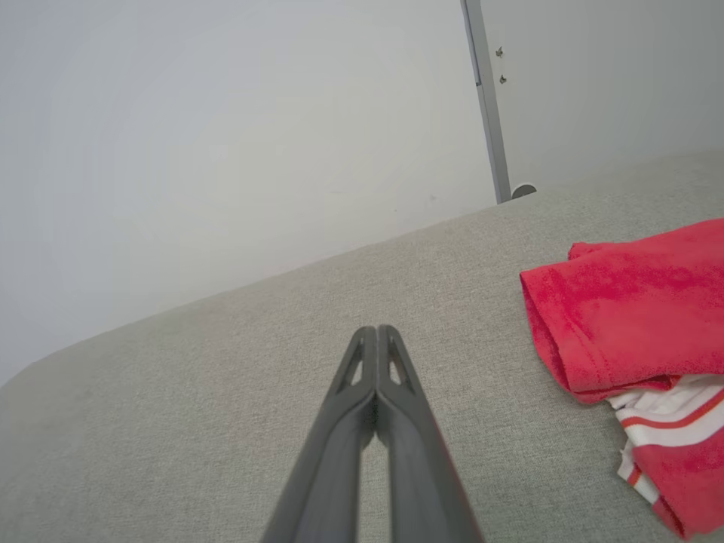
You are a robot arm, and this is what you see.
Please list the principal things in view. Red and white fabric, grey surface, gripper fingers, pale panels, metallic strip
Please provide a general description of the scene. A gripper with dark grey fingers extends over a textured grey surface, with red and white fabric lying at the right edge. Behind the surface stand pale panels with a vertical metallic strip between them.
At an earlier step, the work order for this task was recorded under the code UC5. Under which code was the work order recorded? UC5
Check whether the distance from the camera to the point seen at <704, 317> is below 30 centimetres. Yes
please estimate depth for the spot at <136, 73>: I'd estimate 54.6 centimetres.
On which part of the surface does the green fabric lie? The fabric is red and white rather than green, and it lies on the right side of the surface.
